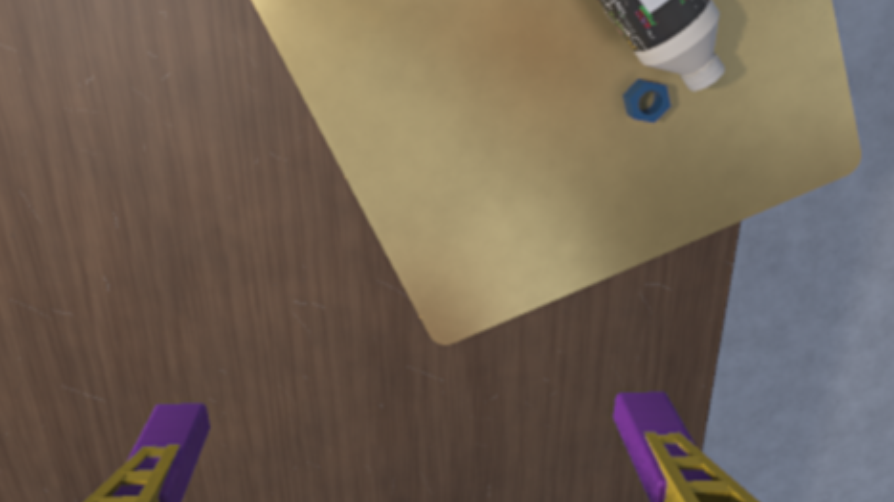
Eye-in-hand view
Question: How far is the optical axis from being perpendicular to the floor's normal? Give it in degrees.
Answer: 65 degrees

